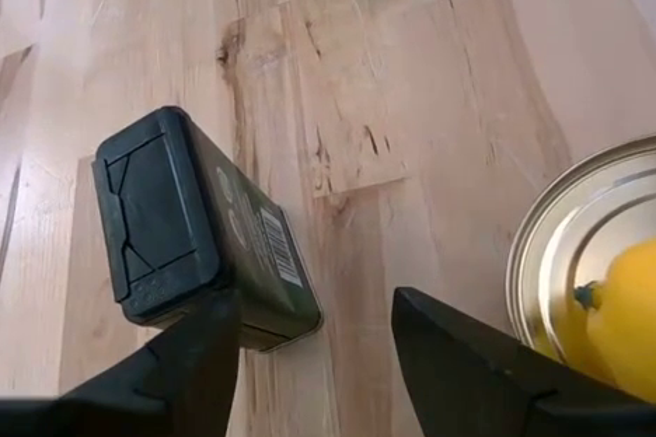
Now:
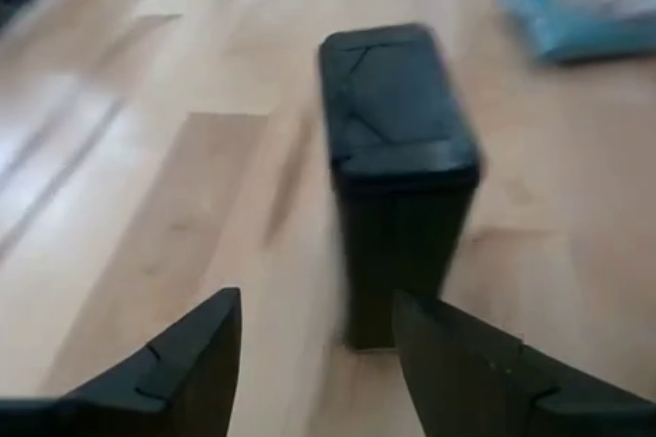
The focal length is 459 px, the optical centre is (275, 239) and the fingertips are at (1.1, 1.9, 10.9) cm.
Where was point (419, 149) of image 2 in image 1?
[181, 266]
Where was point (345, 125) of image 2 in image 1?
[123, 257]
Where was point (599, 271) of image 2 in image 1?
[450, 204]
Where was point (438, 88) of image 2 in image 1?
[185, 191]
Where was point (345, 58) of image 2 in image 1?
[113, 173]
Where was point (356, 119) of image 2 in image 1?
[130, 249]
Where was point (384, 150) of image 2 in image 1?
[155, 277]
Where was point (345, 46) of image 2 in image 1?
[112, 157]
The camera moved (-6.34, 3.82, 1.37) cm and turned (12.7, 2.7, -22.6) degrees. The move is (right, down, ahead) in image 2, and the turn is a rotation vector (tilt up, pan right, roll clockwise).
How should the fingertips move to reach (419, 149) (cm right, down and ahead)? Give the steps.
In image 1: (181, 266)
Lens distortion: small
With the camera's turn undone = (181, 266) rotated by (-12.7, -2.7, 22.6) degrees = (132, 324)
Disparity in x = 132 - 419 = -287 px
Pixels from centre = 132 - 275 = -143 px
Depth = (focal length * move right - pixels from centre * move ahead) / disparity = (459 * (-6.34) - (-143) * 1.37) / (-287) = (-2910.06 - (-195.91)) / (-287) = -2714.15 / (-287) = 9.5 cm
Right of the camera = (x - centre x) * depth / focal length = (419 - 275) * 9.5 / 459 = 3.0 cm
Down from the camera = (y - centre y) * depth / focal length = (149 - 239) * 9.5 / 459 = -1.9 cm
Offset = (right, down, depth) - fingertips = (3.0, -1.9, 9.5) - (1.1, 1.9, 10.9) = (1.9, -3.8, -1.4) cm
Between the fingers? no
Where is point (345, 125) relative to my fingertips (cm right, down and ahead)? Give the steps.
In image 1: (123, 257)
Lens distortion: small
With the camera's turn undone = (123, 257) rotated by (-12.7, -2.7, 22.6) degrees = (81, 292)
Disparity in x = 81 - 345 = -264 px
Pixels from centre = 81 - 275 = -194 px
Depth = (focal length * move right - pixels from centre * move ahead) / disparity = (459 * (-6.34) - (-194) * 1.37) / (-264) = (-2910.06 - (-265.78)) / (-264) = -2644.28 / (-264) = 10.0 cm
Right of the camera = (x - centre x) * depth / focal length = (345 - 275) * 10.0 / 459 = 1.5 cm
Down from the camera = (y - centre y) * depth / focal length = (125 - 239) * 10.0 / 459 = -2.5 cm
Offset = (right, down, depth) - fingertips = (1.5, -2.5, 10.0) - (1.1, 1.9, 10.9) = (0.4, -4.4, -0.9) cm
Between the fingers? no
